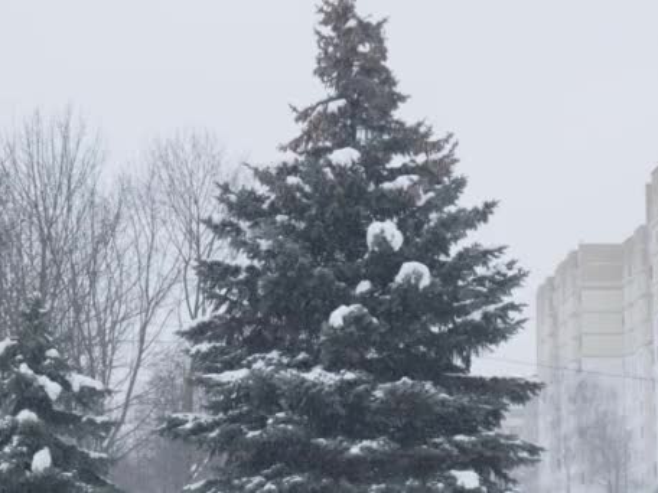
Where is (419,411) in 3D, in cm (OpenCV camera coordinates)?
(97, 178, 1723)

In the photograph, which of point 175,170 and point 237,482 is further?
point 175,170

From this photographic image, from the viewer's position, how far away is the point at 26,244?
37.3 m

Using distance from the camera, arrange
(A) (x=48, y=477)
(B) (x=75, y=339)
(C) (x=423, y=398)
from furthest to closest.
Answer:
(B) (x=75, y=339)
(A) (x=48, y=477)
(C) (x=423, y=398)

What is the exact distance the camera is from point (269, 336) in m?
18.5

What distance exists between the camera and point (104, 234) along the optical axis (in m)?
38.0

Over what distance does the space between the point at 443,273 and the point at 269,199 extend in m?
2.31

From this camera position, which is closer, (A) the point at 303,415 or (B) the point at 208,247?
(A) the point at 303,415

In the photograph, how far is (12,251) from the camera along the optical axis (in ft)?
117

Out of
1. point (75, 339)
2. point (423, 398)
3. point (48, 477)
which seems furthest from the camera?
point (75, 339)

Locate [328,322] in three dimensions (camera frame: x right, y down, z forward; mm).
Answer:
(-8, 823, 17349)

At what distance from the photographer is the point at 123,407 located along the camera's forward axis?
36.6 meters

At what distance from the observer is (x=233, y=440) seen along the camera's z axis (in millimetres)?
17703

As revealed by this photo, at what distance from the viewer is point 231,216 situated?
18.7m

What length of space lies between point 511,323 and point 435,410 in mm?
1636

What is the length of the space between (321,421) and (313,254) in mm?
1977

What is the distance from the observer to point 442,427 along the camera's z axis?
59.1 ft

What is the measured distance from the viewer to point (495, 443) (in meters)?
17.7

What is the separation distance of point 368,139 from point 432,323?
2353 mm

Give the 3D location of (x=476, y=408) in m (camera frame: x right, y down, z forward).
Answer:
(1.63, 1.79, 17.59)

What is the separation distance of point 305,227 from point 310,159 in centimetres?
85

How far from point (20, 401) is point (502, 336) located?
684 centimetres

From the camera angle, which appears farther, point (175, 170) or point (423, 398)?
point (175, 170)
